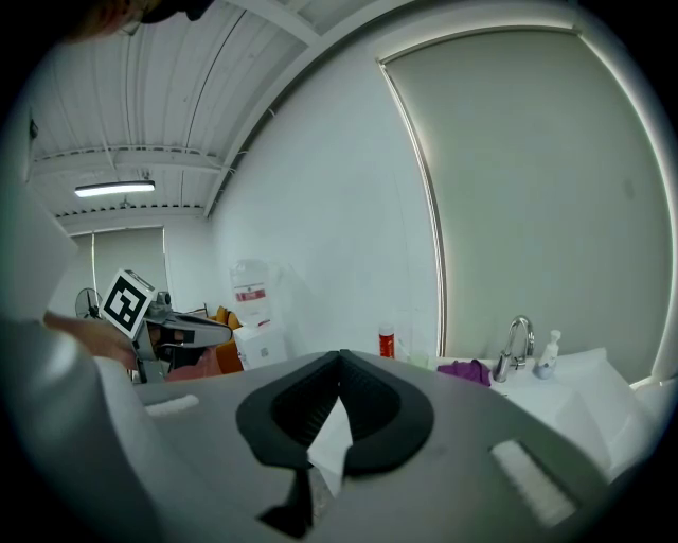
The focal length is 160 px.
The point at x=461, y=208 is how far from the camera?
[1] 246.3 centimeters
[2] 55.4 centimeters
[3] 149.8 centimeters
[4] 91.1 centimeters
[2] 55.4 centimeters
Report the depth value at the point at x=215, y=220.
[1] 270.4 centimeters
[2] 577.9 centimeters
[3] 126.6 centimeters
[4] 1235.1 centimeters
[1] 270.4 centimeters
Does the point at x=387, y=194 or the point at x=224, y=194 sit farther from the camera?
[1] the point at x=387, y=194
[2] the point at x=224, y=194
[2] the point at x=224, y=194
How much larger is the depth of the point at x=314, y=210 than that of the point at x=366, y=339?
[1] 24.7 centimeters
[2] 7.7 centimeters
[3] 44.1 centimeters
[4] 13.8 centimeters
[4] 13.8 centimeters
Are the camera and the point at x=414, y=316 separated by more than 130 centimeters?
[1] Yes
[2] No
[2] No
So how far is the point at x=414, y=316 from the point at x=215, y=220?
[1] 372.7 centimeters
[2] 209.5 centimeters
[3] 1179.3 centimeters
[4] 663.0 centimeters
[1] 372.7 centimeters
